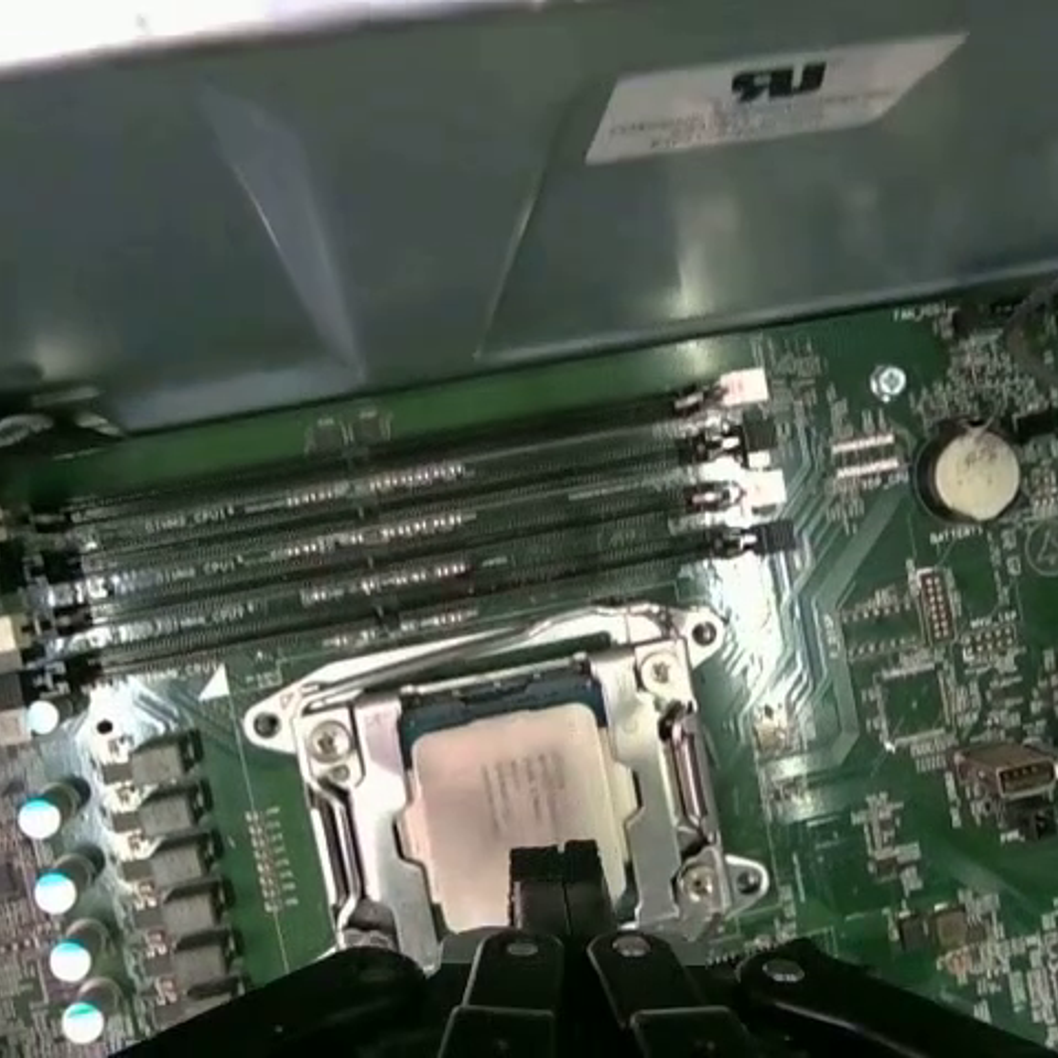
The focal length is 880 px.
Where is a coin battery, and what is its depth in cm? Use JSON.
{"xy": [966, 466], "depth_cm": 19.0}
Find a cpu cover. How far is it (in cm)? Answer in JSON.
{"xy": [671, 772], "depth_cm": 18.4}
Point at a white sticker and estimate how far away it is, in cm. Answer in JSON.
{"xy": [776, 95], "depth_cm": 7.4}
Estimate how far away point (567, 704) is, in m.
0.180
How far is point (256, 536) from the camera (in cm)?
17.8
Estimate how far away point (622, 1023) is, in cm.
9.1
